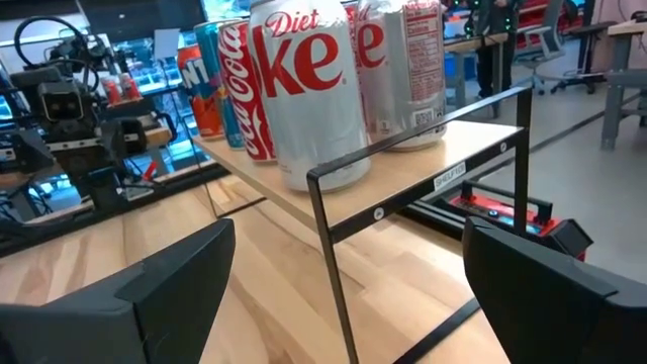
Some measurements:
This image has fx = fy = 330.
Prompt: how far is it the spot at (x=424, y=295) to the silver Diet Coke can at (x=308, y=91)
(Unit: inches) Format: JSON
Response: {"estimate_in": 9.0}

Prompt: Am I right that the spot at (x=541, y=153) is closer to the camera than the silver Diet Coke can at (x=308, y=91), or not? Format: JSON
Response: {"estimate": false}

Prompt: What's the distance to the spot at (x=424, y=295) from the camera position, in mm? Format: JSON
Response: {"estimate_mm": 317}

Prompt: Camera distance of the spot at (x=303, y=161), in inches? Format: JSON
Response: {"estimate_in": 8.6}

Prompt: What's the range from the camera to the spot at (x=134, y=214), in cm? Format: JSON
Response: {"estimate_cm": 65.8}

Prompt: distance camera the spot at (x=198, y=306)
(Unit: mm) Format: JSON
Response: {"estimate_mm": 81}

